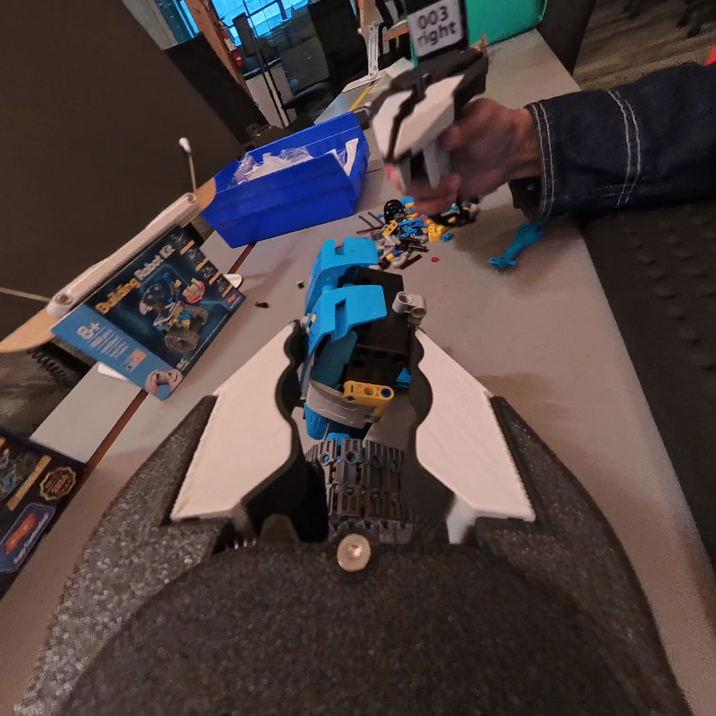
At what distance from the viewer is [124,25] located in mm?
373

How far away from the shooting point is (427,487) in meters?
0.07

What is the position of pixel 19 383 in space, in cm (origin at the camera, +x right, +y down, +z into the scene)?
(-242.3, 18.5, 214.9)

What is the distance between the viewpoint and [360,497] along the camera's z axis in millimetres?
153

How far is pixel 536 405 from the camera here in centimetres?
22.1

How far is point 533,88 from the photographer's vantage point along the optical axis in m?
0.63

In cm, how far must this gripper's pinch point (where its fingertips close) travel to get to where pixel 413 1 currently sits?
28.0

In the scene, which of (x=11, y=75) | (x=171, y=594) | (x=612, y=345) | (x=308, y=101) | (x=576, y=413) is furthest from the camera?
(x=308, y=101)

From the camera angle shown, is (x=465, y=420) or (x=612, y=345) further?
(x=612, y=345)

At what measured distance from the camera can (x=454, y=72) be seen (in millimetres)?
232

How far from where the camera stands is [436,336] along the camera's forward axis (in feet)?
0.96

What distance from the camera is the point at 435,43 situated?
257mm

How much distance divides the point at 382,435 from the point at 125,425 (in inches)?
12.71

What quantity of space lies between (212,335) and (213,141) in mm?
282

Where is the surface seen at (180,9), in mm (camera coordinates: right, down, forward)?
(-2540, -4992, 4303)

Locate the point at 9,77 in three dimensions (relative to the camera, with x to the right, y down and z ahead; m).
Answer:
(-0.345, -0.277, 0.297)

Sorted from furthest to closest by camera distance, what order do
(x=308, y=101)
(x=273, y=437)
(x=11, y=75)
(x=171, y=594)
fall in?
(x=308, y=101), (x=11, y=75), (x=273, y=437), (x=171, y=594)

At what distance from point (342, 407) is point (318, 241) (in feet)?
1.38

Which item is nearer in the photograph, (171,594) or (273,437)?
(171,594)

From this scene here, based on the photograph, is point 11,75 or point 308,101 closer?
point 11,75

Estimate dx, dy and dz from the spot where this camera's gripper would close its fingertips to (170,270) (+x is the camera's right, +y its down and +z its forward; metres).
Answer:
(-0.234, -0.094, 0.221)

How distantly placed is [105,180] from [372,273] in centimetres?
38.7

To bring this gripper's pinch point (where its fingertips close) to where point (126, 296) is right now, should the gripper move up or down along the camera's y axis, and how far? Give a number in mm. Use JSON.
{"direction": "up", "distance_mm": 54}

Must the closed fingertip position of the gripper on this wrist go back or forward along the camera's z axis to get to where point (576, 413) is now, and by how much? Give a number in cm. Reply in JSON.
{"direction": "forward", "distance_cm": 5.6}

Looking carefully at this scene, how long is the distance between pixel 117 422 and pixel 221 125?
44.2 cm

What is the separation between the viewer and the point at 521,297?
0.29 meters

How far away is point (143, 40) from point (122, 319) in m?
0.37
